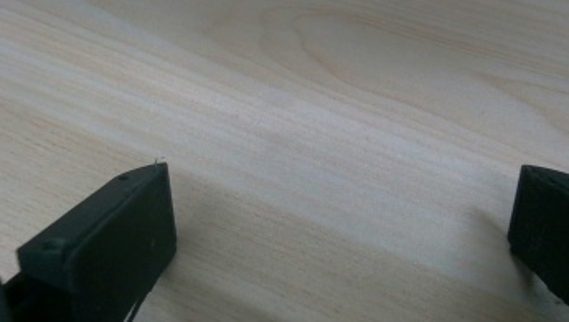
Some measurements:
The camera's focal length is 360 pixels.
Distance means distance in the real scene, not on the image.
<question>Quick check: how far is point (337,52) from point (134,200)?</question>
<answer>0.088 meters</answer>
<question>How far off is point (287,307) from whoever took this picture?</question>
<answer>0.092 meters</answer>
<question>depth of point (221,218)</question>
<answer>0.103 meters</answer>
<question>Could you check if point (337,52) is closer to the camera than 0.3 meters? (Y/N)</question>
<answer>Y</answer>
<question>What distance is point (411,25) from the camera at?</question>
<answer>0.131 meters</answer>
<question>Guess how far point (134,200) is from the lens.</question>
<answer>0.070 meters</answer>
